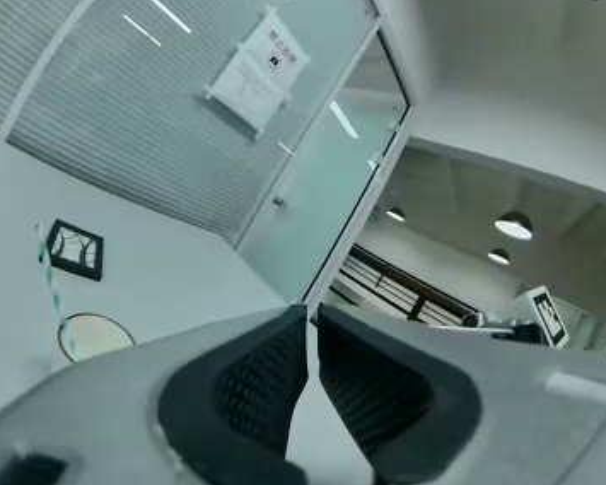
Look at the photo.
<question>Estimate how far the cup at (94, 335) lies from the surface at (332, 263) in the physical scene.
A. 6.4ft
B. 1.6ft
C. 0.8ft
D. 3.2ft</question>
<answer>A. 6.4ft</answer>
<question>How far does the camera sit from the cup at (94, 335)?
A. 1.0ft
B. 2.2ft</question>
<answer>A. 1.0ft</answer>
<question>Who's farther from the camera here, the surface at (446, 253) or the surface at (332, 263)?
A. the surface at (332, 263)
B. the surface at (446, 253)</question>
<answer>B. the surface at (446, 253)</answer>
